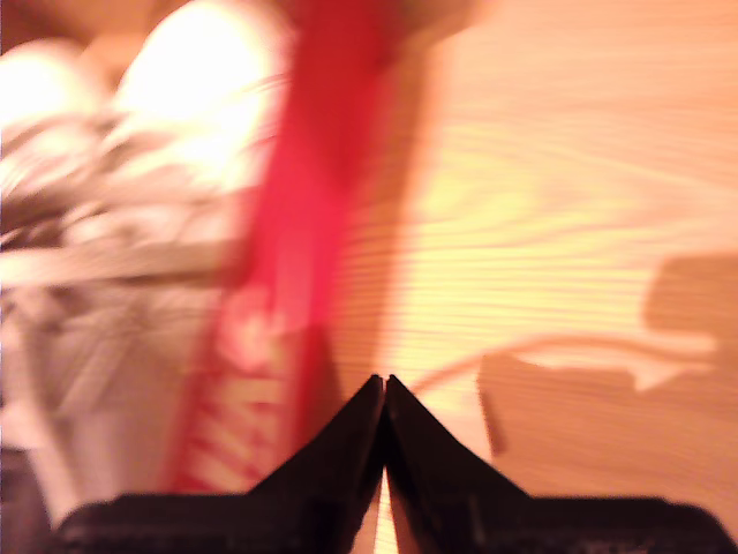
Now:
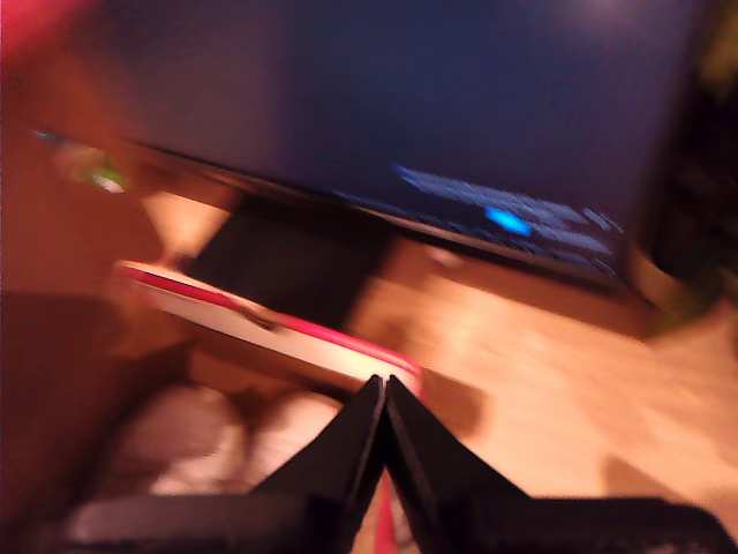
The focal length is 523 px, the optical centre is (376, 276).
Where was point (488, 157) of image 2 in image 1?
out of view
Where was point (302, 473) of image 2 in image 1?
on the gripper
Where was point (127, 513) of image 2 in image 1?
on the gripper
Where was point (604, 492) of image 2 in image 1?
[650, 61]
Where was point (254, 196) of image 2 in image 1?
out of view
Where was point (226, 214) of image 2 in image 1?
out of view
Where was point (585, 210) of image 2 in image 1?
out of view
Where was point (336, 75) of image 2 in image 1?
out of view
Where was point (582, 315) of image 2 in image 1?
out of view
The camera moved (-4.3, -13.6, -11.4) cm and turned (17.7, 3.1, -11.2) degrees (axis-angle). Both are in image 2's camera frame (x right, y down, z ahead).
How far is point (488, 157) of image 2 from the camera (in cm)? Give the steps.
Match in image 1: out of view, so can't triangulate
Depth by eye ≈ 27.0 cm
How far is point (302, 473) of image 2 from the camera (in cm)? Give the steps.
Match in image 1: it moves with the camera, so can't triangulate
Depth by eye ≈ 8.5 cm
